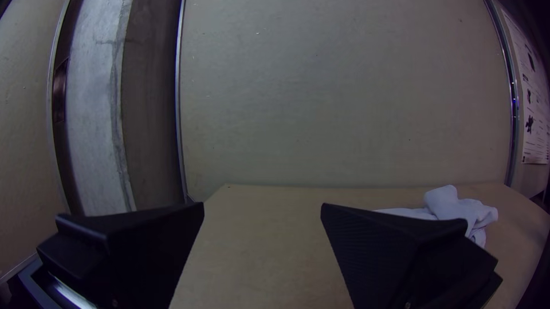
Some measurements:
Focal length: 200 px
**Question:** Next, the distance between the spot at (x=272, y=201) and the spot at (x=413, y=101). (in cm)
**Answer:** 51.7 cm

**Question:** Find the depth of the spot at (x=423, y=199). (in cm)
**Answer:** 38.3 cm

**Question:** What distance is there between the spot at (x=171, y=211) and the spot at (x=423, y=199) (cm)?
**Answer:** 56.1 cm

